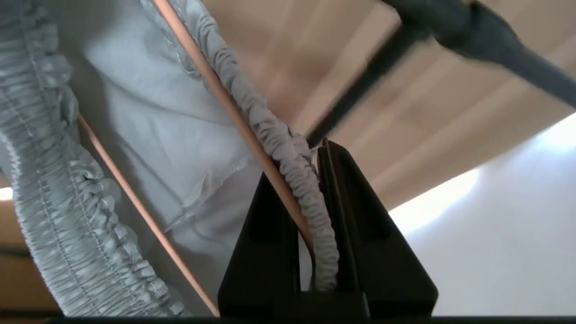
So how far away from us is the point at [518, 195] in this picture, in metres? 0.732
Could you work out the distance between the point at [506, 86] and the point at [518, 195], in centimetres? 30.2
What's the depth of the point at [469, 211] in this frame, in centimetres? 82.3
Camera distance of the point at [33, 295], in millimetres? 769
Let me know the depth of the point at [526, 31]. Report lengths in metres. 0.516
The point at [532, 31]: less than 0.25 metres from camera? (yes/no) No.
